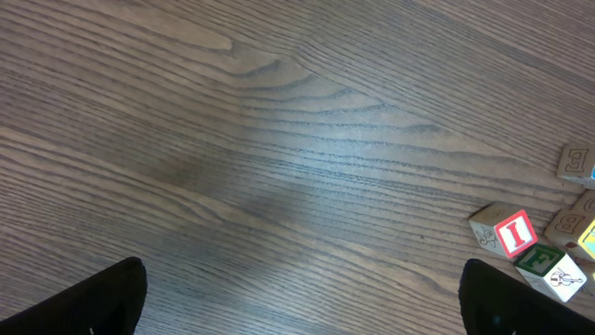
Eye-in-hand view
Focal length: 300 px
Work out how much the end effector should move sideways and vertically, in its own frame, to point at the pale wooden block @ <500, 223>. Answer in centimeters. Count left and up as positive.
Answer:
(-16.0, -7.1)
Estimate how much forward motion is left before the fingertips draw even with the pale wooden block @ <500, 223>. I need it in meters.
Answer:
0.122
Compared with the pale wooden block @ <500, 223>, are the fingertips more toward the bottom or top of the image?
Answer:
bottom
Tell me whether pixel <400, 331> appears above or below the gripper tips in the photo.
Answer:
below
